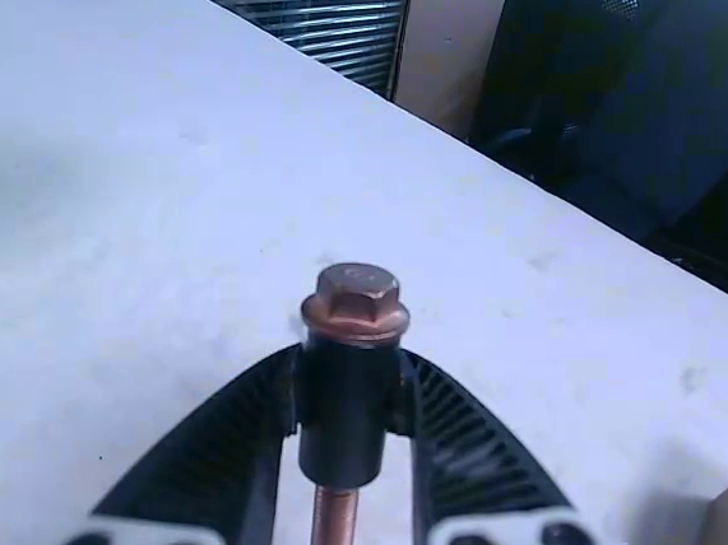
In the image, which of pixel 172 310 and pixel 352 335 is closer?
pixel 352 335

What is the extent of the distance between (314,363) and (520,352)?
218 millimetres

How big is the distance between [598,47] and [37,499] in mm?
485

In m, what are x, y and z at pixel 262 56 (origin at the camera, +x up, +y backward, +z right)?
(0.208, -0.560, -0.098)

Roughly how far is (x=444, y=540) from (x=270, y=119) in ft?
1.391

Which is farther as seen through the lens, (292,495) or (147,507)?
(292,495)

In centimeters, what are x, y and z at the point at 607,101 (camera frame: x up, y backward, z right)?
(13.7, -45.8, 19.4)

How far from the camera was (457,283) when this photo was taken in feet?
1.148

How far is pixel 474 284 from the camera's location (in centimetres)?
35.3

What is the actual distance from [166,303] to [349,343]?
0.187 m

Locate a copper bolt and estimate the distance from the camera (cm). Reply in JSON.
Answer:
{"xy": [358, 301], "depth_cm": 11.4}

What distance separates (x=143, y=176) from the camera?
0.356 meters

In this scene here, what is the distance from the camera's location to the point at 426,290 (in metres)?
0.337

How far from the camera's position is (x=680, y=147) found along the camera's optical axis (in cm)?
42.8

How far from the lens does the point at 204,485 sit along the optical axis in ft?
0.293

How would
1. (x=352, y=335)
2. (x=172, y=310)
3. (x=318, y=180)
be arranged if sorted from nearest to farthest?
1. (x=352, y=335)
2. (x=172, y=310)
3. (x=318, y=180)

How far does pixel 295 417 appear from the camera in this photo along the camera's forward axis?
0.395 feet

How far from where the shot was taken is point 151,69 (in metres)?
0.476

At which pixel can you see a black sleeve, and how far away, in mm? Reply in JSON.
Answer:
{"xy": [347, 418], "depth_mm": 122}
